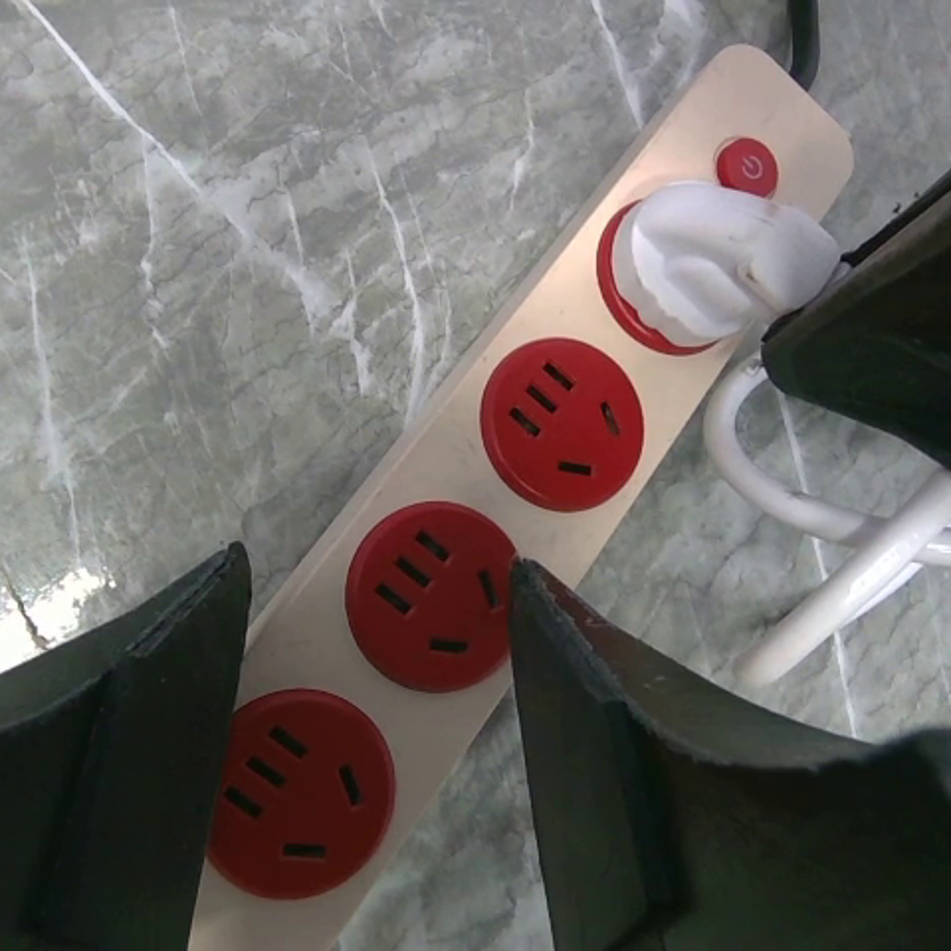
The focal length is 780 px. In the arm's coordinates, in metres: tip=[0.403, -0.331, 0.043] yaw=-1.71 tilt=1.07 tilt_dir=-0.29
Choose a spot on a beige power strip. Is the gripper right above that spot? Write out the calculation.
Beige power strip: at (739, 98)
Going straight down, the gripper lands at: (378, 572)
Offset right in the image ≈ 0.086 m
Offset up in the image ≈ 0.115 m
Image right, in the arm's axes = (cos(yaw), sin(yaw)) = (cos(-1.71), sin(-1.71)) = (-0.139, -0.990)
Image up, in the arm's axes = (-sin(yaw), cos(yaw)) = (0.990, -0.139)
Move = offset right × image right + offset up × image up = 0.086 × (-0.139, -0.990) + 0.115 × (0.990, -0.139) = (0.102, -0.101) m
New position = tip + move = (0.403, -0.331) + (0.102, -0.101) = (0.505, -0.432) m
Length of the move = √(0.102² + (-0.101)²) = 0.144 m
Lined up (within 0.02 m)? 0.144 ≥ 0.02, so no
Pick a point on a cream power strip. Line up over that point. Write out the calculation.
Cream power strip: at (375, 674)
Going straight down, the gripper lands at: (378, 572)
Offset right in the image ≈ 0.000 m
Offset up in the image ≈ -0.019 m
Image right, in the arm's axes = (cos(yaw), sin(yaw)) = (cos(-1.71), sin(-1.71)) = (-0.139, -0.990)
Image up, in the arm's axes = (-sin(yaw), cos(yaw)) = (0.990, -0.139)
Move = offset right × image right + offset up × image up = 0.000 × (-0.139, -0.990) + (-0.019) × (0.990, -0.139) = (-0.019, 0.003) m
New position = tip + move = (0.403, -0.331) + (-0.019, 0.003) = (0.384, -0.328) m
Length of the move = √((-0.019)² + 0.003²) = 0.019 m
Lined up before the move (within 0.02 m)? 0.019 < 0.02, so yes
